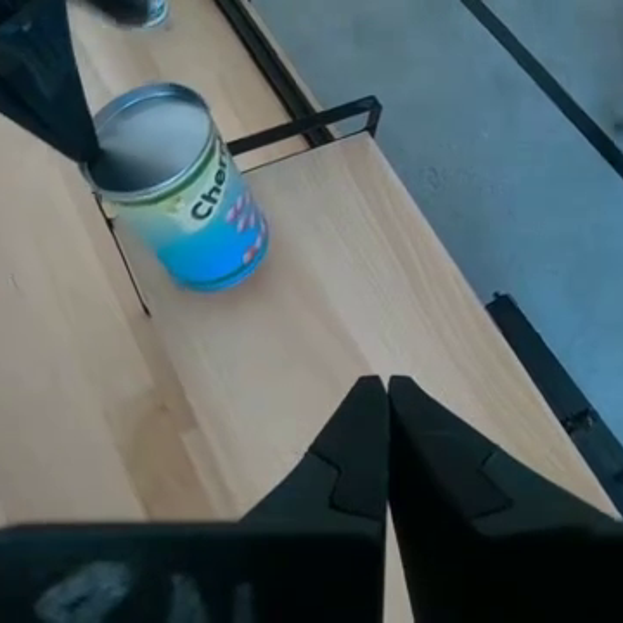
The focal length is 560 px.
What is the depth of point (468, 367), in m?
0.35
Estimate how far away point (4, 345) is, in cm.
47.4
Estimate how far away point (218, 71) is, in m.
0.62
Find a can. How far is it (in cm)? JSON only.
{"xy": [163, 175], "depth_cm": 26.1}
